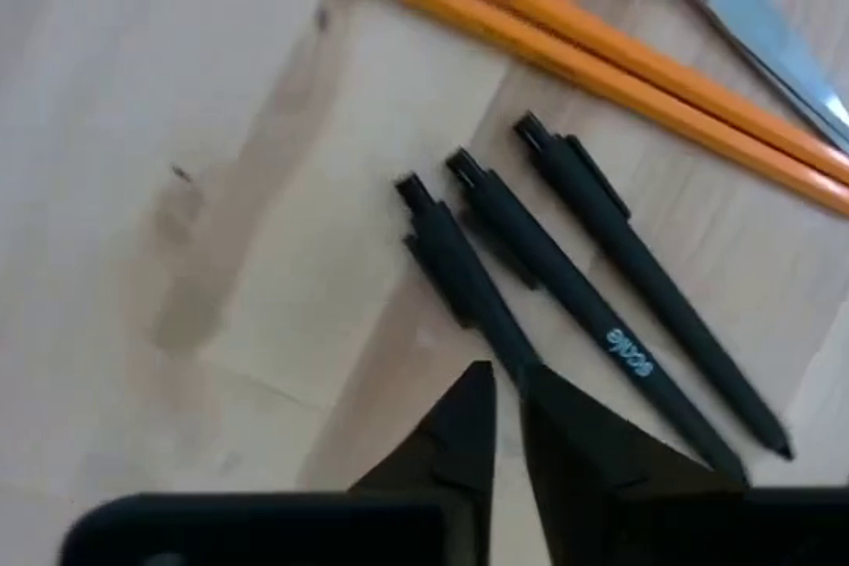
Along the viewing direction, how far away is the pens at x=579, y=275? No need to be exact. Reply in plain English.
Maybe 142 mm.
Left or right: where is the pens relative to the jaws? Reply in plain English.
Right, as far as I can tell.
